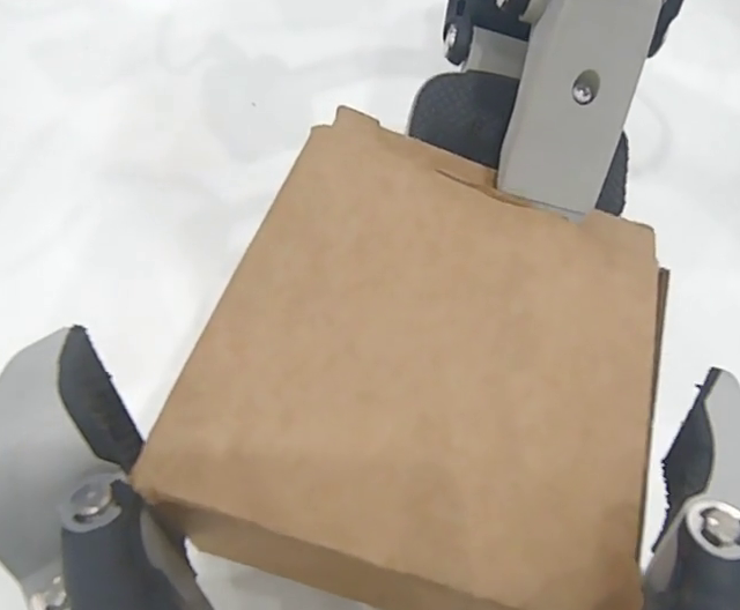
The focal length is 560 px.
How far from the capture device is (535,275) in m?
0.107

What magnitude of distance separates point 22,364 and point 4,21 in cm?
20.4

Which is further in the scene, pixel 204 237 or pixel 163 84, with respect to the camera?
pixel 163 84

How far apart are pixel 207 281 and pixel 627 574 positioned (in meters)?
0.149

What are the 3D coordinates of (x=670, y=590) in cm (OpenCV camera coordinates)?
(4.1, 3.9, 6.9)

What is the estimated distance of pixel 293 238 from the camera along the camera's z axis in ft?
0.347

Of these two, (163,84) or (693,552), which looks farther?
(163,84)

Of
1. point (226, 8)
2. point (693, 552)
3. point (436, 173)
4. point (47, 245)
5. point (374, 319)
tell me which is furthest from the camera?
point (226, 8)

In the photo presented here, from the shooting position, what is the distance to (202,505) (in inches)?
3.16

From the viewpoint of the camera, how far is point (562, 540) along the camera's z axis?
8.1 cm

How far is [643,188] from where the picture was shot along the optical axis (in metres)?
0.242

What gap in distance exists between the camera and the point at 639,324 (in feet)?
0.344

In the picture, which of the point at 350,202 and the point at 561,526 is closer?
the point at 561,526

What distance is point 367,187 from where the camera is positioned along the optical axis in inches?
4.46

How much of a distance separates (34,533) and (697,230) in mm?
258

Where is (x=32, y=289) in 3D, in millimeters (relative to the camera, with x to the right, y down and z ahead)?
(-102, -5, 175)

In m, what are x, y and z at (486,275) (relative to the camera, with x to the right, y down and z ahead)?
(0.022, -0.006, 0.106)

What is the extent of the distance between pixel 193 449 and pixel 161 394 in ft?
0.290

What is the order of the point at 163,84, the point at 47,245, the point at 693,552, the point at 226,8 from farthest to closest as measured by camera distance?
the point at 226,8, the point at 163,84, the point at 47,245, the point at 693,552

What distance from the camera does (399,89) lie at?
0.246 m

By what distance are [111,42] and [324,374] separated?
20.6 cm

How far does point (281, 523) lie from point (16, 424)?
4.1cm

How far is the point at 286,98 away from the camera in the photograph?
0.233 meters
